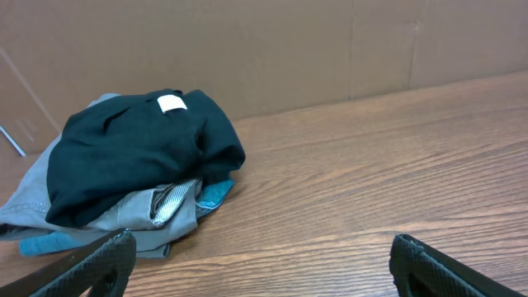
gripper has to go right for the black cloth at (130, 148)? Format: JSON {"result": false}
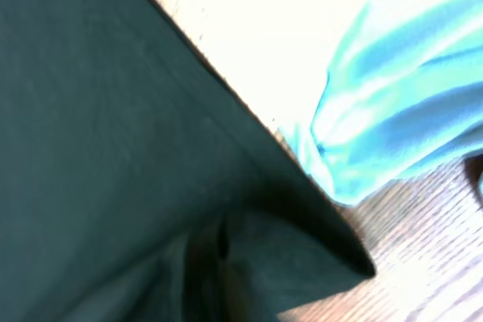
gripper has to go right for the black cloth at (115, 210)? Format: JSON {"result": false}
